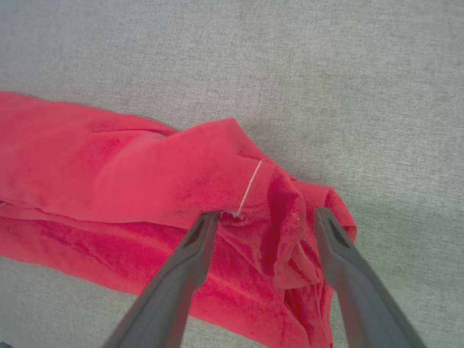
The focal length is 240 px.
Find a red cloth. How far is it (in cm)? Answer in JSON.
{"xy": [93, 182], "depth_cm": 14.6}
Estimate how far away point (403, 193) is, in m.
0.15
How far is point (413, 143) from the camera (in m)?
0.15
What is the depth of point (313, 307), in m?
0.14
